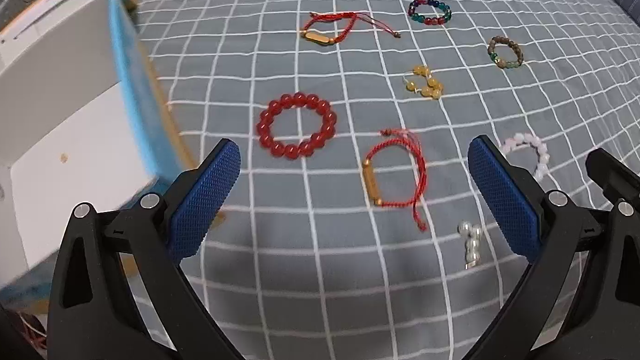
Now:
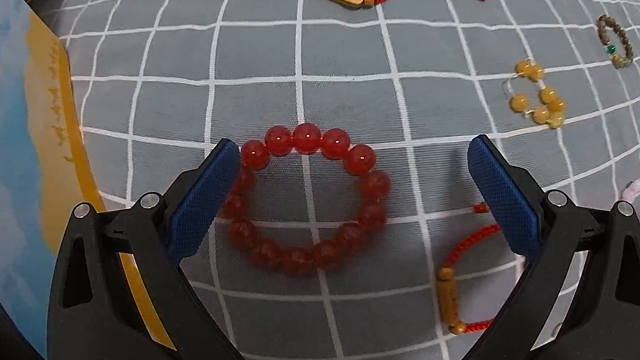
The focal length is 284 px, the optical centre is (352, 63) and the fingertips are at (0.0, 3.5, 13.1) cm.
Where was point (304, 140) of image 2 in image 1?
[298, 100]
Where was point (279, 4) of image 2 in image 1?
[287, 43]
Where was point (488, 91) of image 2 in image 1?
[393, 81]
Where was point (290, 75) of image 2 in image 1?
[292, 74]
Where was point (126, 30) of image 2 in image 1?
[198, 54]
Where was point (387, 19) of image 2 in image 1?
[341, 49]
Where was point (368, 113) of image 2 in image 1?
[328, 88]
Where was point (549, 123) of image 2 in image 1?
[432, 96]
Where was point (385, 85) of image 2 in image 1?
[337, 77]
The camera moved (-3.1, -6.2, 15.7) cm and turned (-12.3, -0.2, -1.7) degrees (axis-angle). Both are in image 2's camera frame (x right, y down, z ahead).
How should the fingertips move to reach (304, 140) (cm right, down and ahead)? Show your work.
Same point in image 1: (298, 100)
Lens distortion: small
Corrected for the turn = (298, 100) rotated by (12.3, 0.2, 1.7) degrees = (299, 37)
Shift in y = 37 − 140 = -103 px
Pixels from centre = 37 − 63 = -26 px
Depth = (focal length × move down − pixels from centre × move ahead) / shift = (284 × (-6.2) − (-26) × 15.7) / (-103) = (-1760.8 − (-408.2)) / (-103) = -1352.6 / (-103) = 13.1 cm
Right of the camera = (x − centre x) × depth / focal length = (304 − 352) × 13.1 / 284 = -2.2 cm
Down from the camera = (y − centre y) × depth / focal length = (140 − 63) × 13.1 / 284 = 3.6 cm
From the fingertips = (right, down, depth) − fingertips = (-2.2, 3.6, 13.1) − (0.0, 3.5, 13.1) = (-2.2, 0.1, 0.0) cm
Between the fingers? maybe
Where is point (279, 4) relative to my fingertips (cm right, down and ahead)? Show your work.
Same point in image 1: (287, 43)
Lens distortion: small
Corrected for the turn = (287, 43) rotated by (12.3, 0.2, 1.7) degrees = (287, -22)
Shift in y = -22 − 4 = -26 px
Pixels from centre = -22 − 63 = -85 px
Depth = (focal length × move down − pixels from centre × move ahead) / shift = (284 × (-6.2) − (-85) × 15.7) / (-26) = (-1760.8 − (-1334.5)) / (-26) = -426.3 / (-26) = 16.4 cm
Right of the camera ≈ -4.4 cm
Down from the camera ≈ -3.6 cm
From the fingertips = (right, down, depth) − fingertips = (-4.4, -3.6, 16.4) − (0.0, 3.5, 13.1) = (-4.4, -7.1, 3.3) cm
Between the fingers? no
